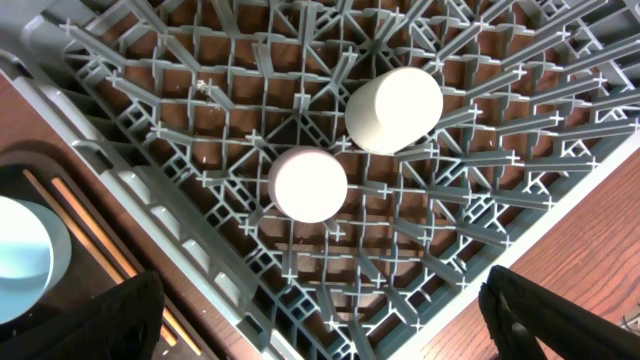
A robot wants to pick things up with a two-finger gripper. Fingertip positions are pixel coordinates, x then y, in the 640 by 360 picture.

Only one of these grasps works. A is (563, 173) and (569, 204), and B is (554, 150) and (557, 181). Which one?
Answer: B

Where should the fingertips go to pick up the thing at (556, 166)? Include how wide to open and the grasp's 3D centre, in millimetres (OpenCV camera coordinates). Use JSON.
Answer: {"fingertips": [[562, 149], [565, 180]], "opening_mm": 35, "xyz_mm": [272, -15, 353]}

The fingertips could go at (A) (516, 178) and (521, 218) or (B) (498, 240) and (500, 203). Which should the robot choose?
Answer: A

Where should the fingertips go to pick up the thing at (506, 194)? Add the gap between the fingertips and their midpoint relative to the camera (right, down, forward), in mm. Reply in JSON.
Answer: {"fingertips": [[513, 215], [514, 182]], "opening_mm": 36, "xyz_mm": [214, 22, 351]}

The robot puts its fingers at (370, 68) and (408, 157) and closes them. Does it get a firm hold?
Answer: Yes

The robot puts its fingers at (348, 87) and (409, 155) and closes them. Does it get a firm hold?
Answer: Yes

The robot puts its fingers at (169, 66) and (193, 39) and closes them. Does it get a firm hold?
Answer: Yes

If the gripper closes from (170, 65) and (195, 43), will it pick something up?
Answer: Yes

